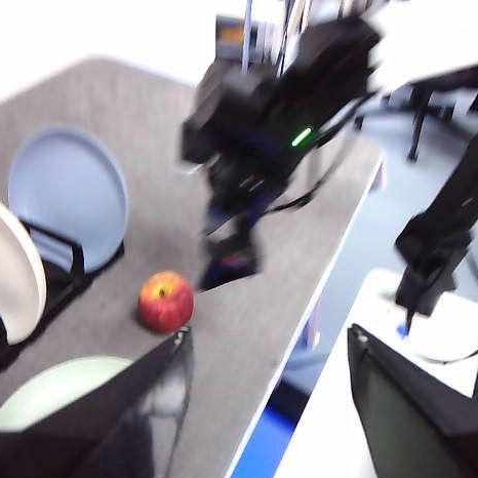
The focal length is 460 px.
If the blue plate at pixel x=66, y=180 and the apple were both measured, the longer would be the blue plate.
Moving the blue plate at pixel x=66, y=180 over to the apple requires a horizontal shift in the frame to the right.
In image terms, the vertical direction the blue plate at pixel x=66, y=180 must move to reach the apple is down.
